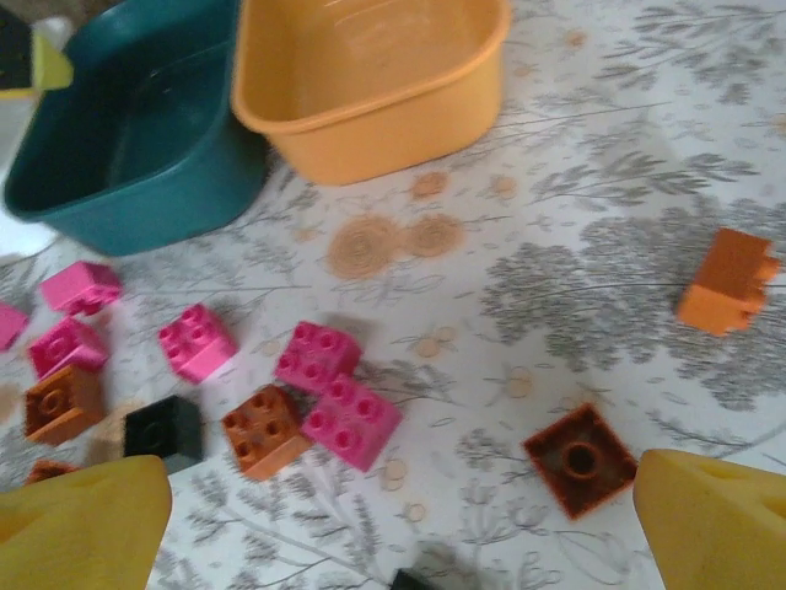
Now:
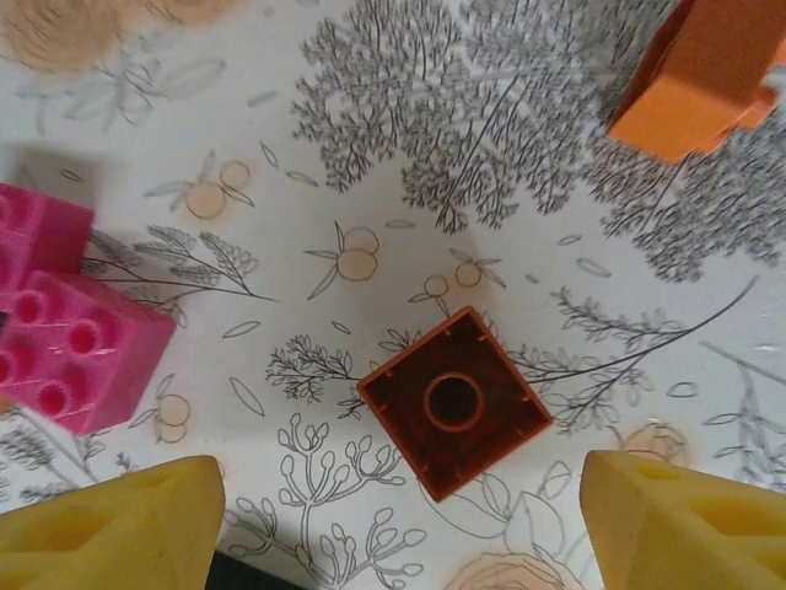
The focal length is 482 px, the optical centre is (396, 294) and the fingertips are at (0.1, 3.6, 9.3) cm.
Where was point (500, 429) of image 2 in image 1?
[610, 480]
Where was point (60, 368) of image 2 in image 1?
[349, 423]
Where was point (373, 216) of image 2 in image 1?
[528, 361]
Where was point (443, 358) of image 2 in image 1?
[574, 433]
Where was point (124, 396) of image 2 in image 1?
[373, 451]
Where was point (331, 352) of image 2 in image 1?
[499, 440]
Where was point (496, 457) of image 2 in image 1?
[608, 496]
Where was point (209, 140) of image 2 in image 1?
[432, 315]
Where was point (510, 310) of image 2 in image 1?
[618, 421]
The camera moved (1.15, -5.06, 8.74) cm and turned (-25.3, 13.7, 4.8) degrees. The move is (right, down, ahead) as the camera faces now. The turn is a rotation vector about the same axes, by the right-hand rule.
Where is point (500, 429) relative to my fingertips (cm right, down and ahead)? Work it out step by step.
Match in image 1: (610, 480)
Lens distortion: small
Without the rotation = (610, 480) rotated by (25.3, -13.7, -4.8) degrees = (478, 242)
Parallax in y = 242 - 429 = -187 px
Pixels from centre = 242 - 294 = -52 px
Depth = (focal length * move down - pixels from centre * move ahead) / parallax = (482 * (-5.06) - (-52) * 8.74) / (-187) = (-2438.92 - (-454.48)) / (-187) = -1984.44 / (-187) = 10.6 cm
Right of the camera = (x - centre x) * depth / focal length = (500 - 396) * 10.6 / 482 = 2.3 cm
Down from the camera = (y - centre y) * depth / focal length = (429 - 294) * 10.6 / 482 = 3.0 cm
Offset = (right, down, depth) - fingertips = (2.3, 3.0, 10.6) - (0.1, 3.6, 9.3) = (2.2, -0.6, 1.3) cm
Between the fingers? maybe
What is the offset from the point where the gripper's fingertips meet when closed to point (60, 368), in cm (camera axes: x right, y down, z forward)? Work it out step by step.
Match in image 1: (349, 423)
Lens distortion: small
Without the rotation = (349, 423) rotated by (25.3, -13.7, -4.8) degrees = (230, 215)
Parallax in x = 230 - 60 = 170 px
Pixels from centre = 230 - 396 = -166 px
Depth = (focal length * move right - pixels from centre * move ahead) / parallax = (482 * 1.15 - (-166) * 8.74) / 170 = (554.3 - (-1450.84)) / 170 = 2005.14 / 170 = 11.8 cm
Right of the camera ≈ -8.4 cm
Down from the camera ≈ 1.8 cm
Offset = (right, down, depth) - fingertips = (-8.4, 1.8, 11.8) - (0.1, 3.6, 9.3) = (-8.5, -1.8, 2.5) cm
Between the fingers? no
